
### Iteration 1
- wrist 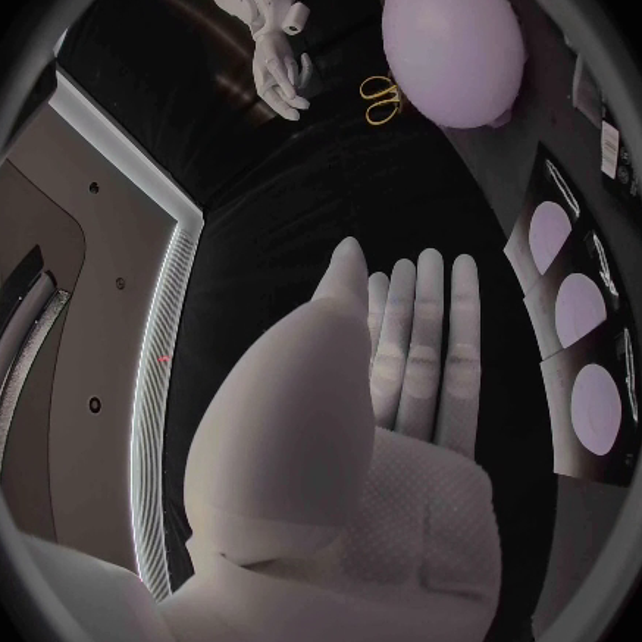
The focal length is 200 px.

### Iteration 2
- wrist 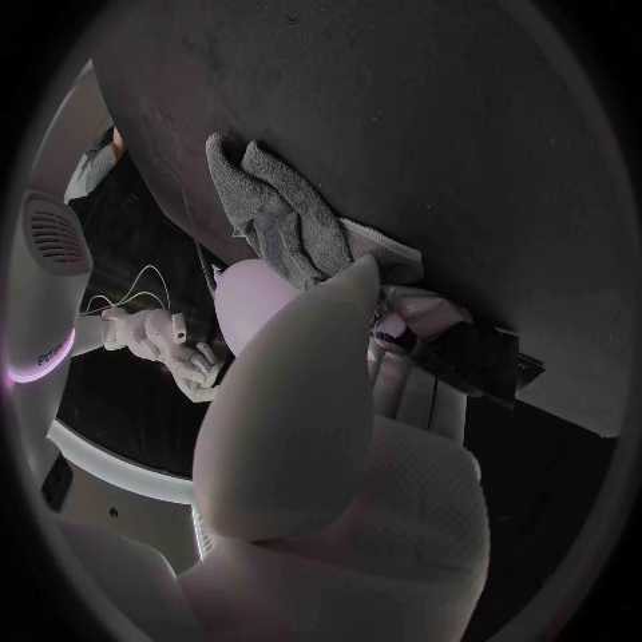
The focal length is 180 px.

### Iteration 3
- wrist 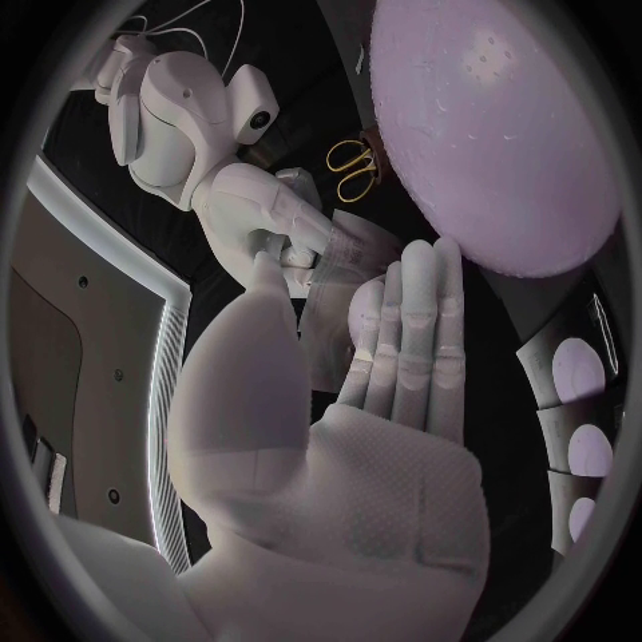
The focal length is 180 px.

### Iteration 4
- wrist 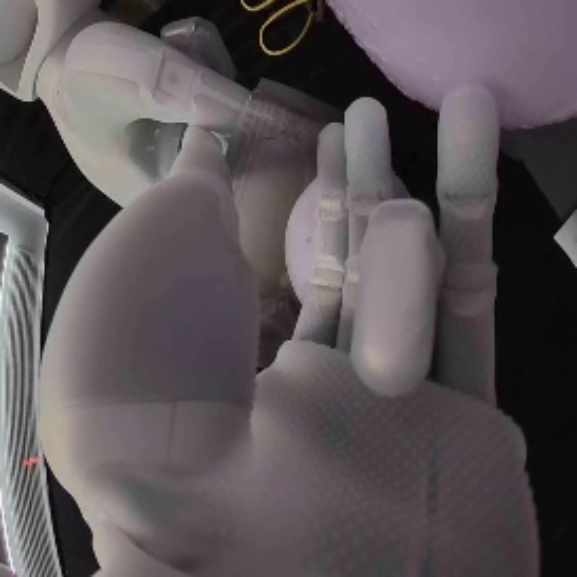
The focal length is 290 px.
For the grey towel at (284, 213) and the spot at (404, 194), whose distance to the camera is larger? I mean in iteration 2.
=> the grey towel at (284, 213)
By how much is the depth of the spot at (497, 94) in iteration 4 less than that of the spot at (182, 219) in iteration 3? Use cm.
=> 94.0 cm
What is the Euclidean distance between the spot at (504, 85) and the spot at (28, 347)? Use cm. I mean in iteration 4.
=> approximately 168.1 cm
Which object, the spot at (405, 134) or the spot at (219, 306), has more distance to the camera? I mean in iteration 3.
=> the spot at (219, 306)
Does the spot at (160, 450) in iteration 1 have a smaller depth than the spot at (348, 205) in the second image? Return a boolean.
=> false
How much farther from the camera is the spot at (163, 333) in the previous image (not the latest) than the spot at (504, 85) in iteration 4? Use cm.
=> 105.8 cm
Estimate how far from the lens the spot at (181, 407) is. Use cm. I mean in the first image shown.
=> approximately 102.3 cm
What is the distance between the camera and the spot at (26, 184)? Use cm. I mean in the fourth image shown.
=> approximately 114.1 cm
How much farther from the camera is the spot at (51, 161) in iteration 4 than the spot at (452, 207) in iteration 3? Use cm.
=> 105.0 cm
